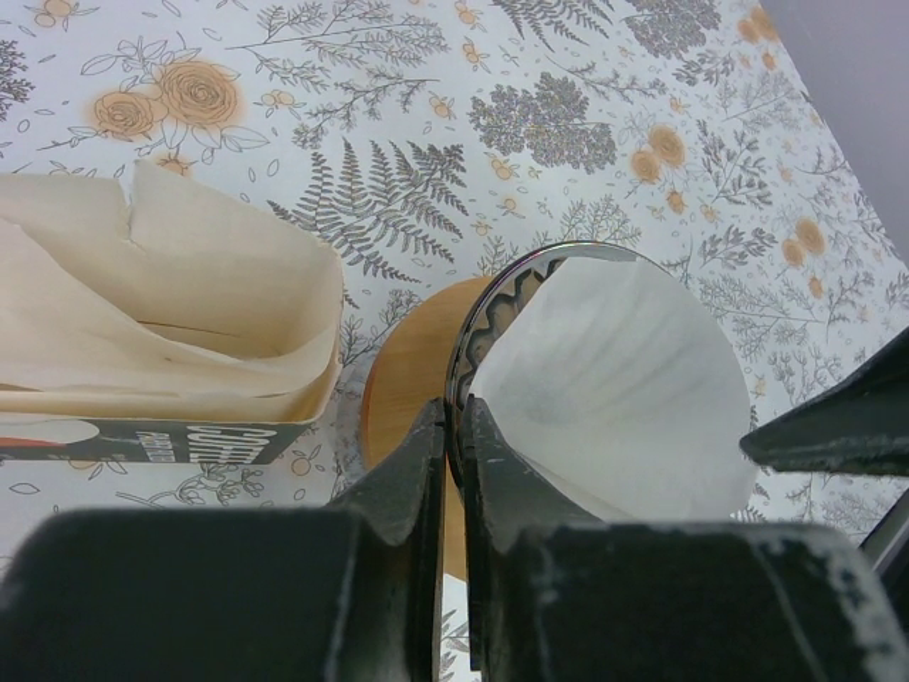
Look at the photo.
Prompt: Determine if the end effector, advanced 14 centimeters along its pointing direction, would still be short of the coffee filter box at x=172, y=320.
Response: No

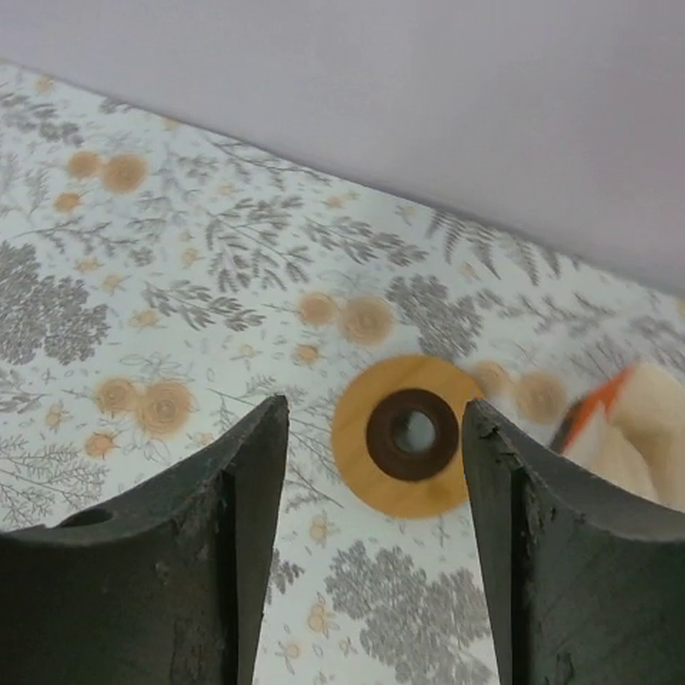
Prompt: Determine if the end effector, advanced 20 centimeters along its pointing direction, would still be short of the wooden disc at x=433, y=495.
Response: No

